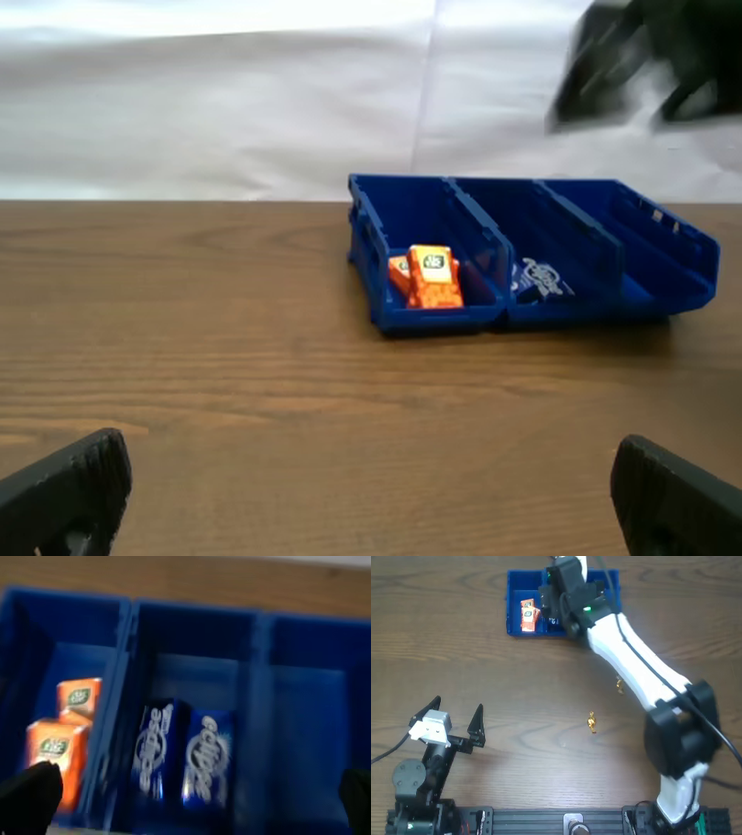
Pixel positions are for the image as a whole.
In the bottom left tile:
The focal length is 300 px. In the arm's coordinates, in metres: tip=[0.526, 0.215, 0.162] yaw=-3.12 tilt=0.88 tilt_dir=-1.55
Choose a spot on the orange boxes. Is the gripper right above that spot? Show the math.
Orange boxes: pixel (59, 745)
Where the gripper would land: (204, 781)
Offset right in the image ≈ -0.106 m
Offset up in the image ≈ 0.020 m
Image right, in the arm's axes = (cos(yaw), sin(yaw)) = (cos(-3.12), sin(-3.12)) = (-1.000, -0.022)
Image up, in the arm's axes = (-sin(yaw), cos(yaw)) = (0.022, -1.000)
Move = offset right × image right + offset up × image up = -0.106 × (-1.000, -0.022) + 0.020 × (0.022, -1.000) = (0.106, -0.018) m
Target = tip + move = (0.526, 0.215) + (0.106, -0.018) = (0.632, 0.197) m
Distance to move = √(0.106² + (-0.018)²) = 0.108 m
Lined up (within 0.02 m)? 0.108 ≥ 0.02, so no
